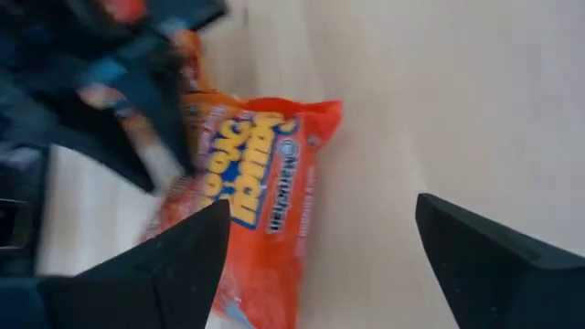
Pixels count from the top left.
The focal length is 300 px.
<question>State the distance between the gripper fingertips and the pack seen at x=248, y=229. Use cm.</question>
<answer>5.6</answer>
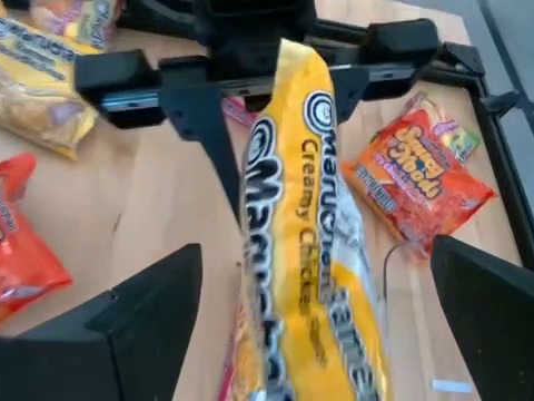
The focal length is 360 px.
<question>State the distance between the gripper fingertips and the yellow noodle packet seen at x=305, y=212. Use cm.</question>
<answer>1.8</answer>
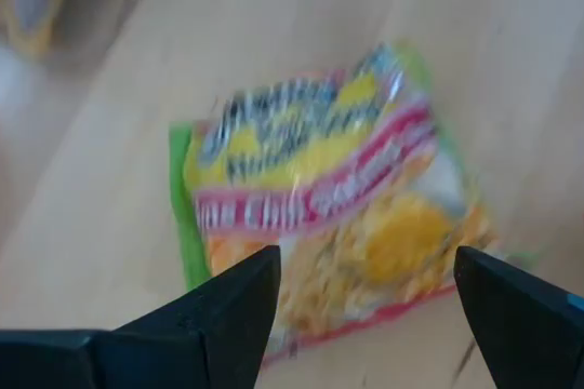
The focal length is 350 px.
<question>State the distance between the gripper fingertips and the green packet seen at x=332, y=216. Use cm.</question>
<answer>3.5</answer>
